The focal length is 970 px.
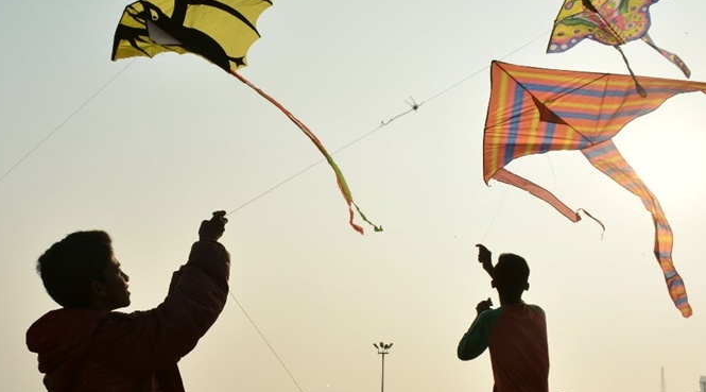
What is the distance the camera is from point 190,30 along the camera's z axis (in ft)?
18.7

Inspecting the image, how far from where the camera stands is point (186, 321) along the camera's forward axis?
2595 mm

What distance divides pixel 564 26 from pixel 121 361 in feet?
23.3

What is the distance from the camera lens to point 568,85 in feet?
27.2

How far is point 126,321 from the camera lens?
2.64 meters

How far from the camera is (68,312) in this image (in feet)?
9.00

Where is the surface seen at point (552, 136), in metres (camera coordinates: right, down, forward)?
(1.71, -0.51, 8.38)

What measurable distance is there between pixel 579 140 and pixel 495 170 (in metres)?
0.75

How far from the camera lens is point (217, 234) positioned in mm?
2843

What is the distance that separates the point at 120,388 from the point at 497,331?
8.74 ft

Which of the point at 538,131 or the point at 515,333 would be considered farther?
the point at 538,131

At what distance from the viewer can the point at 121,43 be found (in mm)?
5980

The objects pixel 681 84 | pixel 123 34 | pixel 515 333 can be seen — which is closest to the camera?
pixel 515 333

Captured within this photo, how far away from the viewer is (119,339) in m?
2.61

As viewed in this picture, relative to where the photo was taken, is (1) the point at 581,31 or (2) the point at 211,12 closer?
(2) the point at 211,12

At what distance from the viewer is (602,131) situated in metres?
8.29

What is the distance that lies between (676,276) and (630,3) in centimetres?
259

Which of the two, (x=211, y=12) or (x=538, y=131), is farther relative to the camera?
(x=538, y=131)

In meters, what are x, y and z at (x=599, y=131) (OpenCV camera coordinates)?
(2.09, -0.55, 8.29)

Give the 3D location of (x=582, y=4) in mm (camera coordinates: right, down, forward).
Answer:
(2027, -1691, 8636)

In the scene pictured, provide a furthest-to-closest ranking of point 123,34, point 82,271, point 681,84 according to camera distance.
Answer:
point 681,84 → point 123,34 → point 82,271

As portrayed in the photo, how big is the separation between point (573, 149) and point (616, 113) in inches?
18.5

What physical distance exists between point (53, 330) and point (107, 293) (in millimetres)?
213
